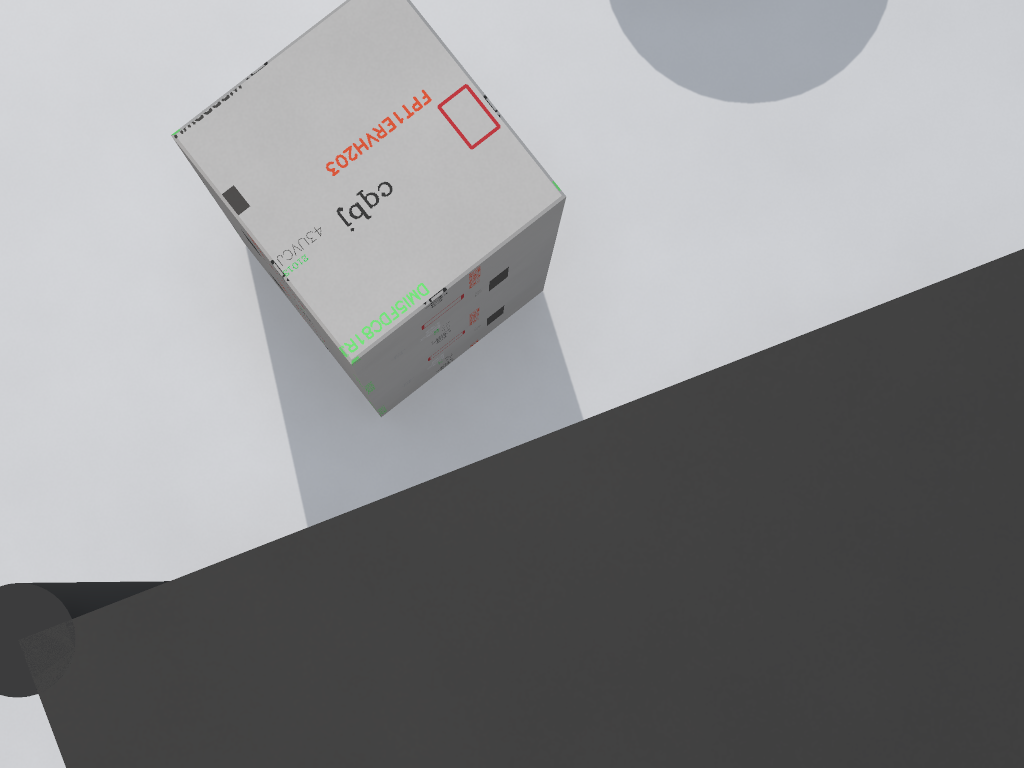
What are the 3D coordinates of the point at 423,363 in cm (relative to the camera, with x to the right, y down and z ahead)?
(-2.6, -0.6, 69.9)

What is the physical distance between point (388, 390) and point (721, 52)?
0.549ft

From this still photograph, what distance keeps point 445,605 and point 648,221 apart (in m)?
0.434

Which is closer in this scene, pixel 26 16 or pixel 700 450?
pixel 700 450

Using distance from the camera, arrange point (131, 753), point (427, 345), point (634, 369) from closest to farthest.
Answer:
point (131, 753) < point (427, 345) < point (634, 369)

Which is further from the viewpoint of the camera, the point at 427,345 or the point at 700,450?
the point at 427,345

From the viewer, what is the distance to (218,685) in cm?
34.4

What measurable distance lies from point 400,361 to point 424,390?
11.6cm

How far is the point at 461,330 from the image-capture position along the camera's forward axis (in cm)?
69.1

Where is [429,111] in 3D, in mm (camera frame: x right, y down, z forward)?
(-20, -65, 576)

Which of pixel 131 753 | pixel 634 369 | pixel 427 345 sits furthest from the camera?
pixel 634 369

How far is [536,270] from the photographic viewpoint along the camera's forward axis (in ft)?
2.260

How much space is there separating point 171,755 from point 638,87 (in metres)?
0.462

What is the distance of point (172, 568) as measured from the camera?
0.757 m

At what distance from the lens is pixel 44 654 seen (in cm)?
34.4

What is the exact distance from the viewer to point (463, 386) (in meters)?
0.763

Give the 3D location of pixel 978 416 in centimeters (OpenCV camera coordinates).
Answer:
(6.7, 0.5, 34.9)

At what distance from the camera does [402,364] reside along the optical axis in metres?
0.658

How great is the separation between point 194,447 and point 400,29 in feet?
0.730

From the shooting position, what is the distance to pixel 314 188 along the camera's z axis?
574mm

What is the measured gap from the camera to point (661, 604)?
0.346 metres

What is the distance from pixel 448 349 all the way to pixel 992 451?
0.378m
